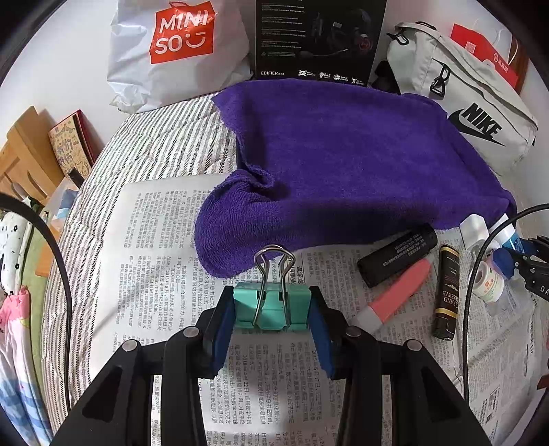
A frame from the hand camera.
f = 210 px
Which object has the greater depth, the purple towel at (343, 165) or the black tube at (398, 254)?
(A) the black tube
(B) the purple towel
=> B
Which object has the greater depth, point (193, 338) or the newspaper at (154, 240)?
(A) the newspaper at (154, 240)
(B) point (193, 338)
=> A
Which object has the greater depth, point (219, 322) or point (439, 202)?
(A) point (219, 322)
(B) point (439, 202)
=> B
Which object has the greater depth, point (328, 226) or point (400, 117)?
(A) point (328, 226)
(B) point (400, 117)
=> B
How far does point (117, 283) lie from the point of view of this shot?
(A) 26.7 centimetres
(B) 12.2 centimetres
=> B
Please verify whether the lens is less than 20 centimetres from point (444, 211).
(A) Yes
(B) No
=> A
